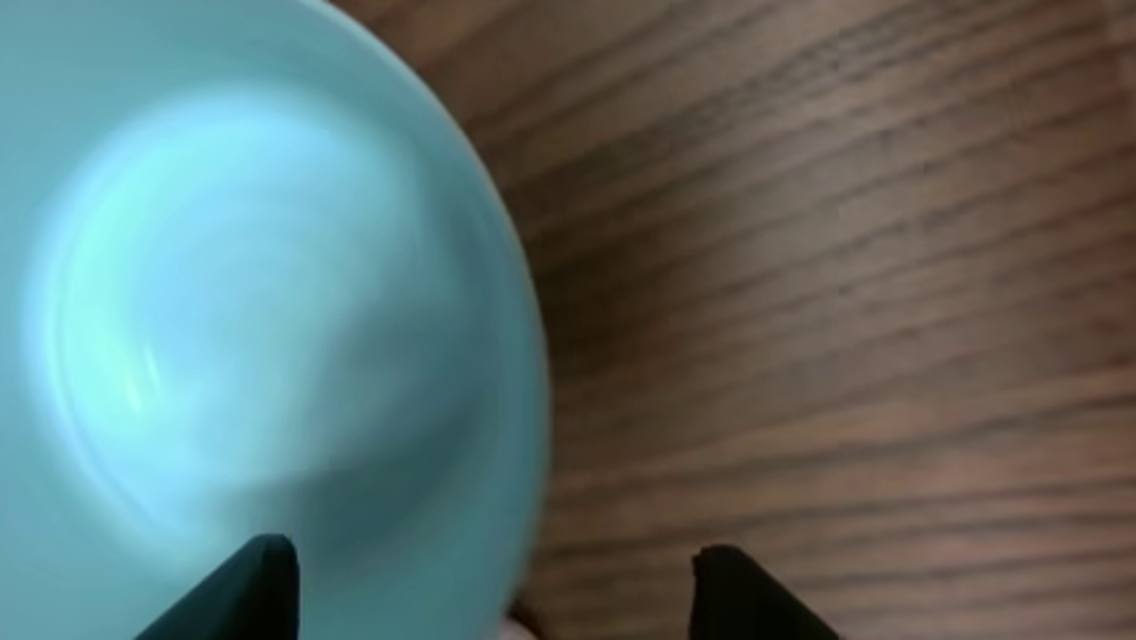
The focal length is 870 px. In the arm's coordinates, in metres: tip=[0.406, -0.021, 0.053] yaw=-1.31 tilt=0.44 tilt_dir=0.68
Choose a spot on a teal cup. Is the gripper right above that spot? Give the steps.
Teal cup: pixel (147, 317)
Going straight down, the gripper lands at: (559, 444)
Offset right in the image ≈ -0.079 m
Offset up in the image ≈ 0.020 m
Image right, in the arm's axes = (cos(yaw), sin(yaw)) = (cos(-1.31), sin(-1.31)) = (0.258, -0.966)
Image up, in the arm's axes = (-sin(yaw), cos(yaw)) = (0.966, 0.258)
Move = offset right × image right + offset up × image up = -0.079 × (0.258, -0.966) + 0.020 × (0.966, 0.258) = (-0.001, 0.081) m
Target = tip + move = (0.406, -0.021) + (-0.001, 0.081) = (0.405, 0.060) m
Distance to move = √((-0.001)² + 0.081²) = 0.081 m
Lined up (within 0.02 m)? 0.081 ≥ 0.02, so no
